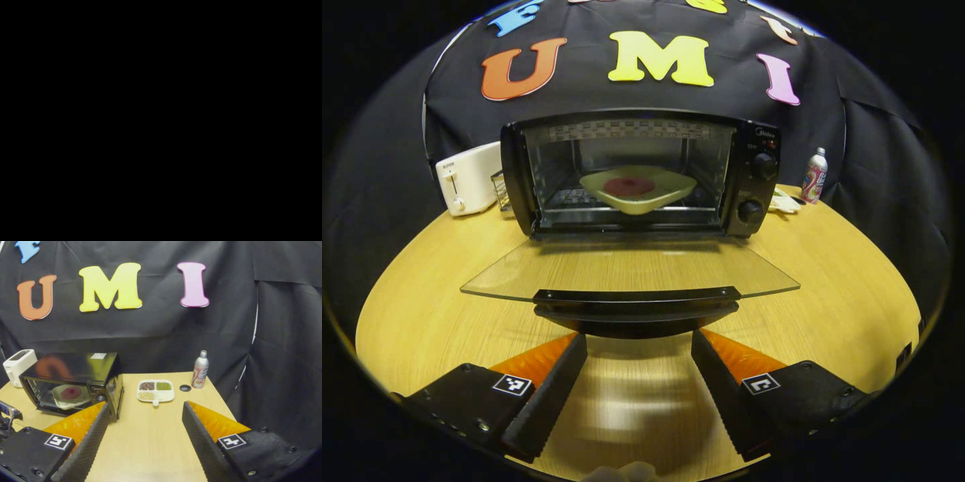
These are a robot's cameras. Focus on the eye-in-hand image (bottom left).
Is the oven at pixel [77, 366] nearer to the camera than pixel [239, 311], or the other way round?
oven at pixel [77, 366]
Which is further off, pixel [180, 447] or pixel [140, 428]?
pixel [140, 428]
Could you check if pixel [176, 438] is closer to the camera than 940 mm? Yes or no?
Yes
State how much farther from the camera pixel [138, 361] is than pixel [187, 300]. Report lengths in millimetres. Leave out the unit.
115
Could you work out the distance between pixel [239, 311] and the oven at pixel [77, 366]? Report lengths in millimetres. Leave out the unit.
880
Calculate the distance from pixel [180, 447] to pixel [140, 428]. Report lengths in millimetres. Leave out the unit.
154
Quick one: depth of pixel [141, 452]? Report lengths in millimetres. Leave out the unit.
351
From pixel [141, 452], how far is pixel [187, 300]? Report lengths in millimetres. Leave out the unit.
761
